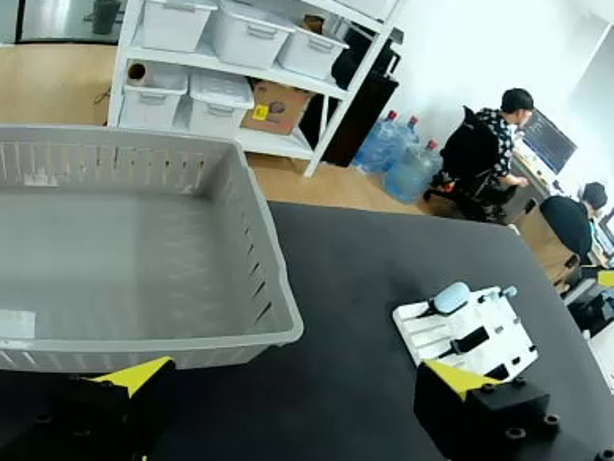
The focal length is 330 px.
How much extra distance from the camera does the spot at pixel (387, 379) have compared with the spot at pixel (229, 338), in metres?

The gap is 0.110m.

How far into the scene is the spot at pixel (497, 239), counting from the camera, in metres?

About 0.730m from the camera.

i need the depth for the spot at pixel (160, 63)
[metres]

Maybe 1.428m.

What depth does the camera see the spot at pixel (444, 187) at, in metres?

The spot at pixel (444, 187) sits about 2.256m away.

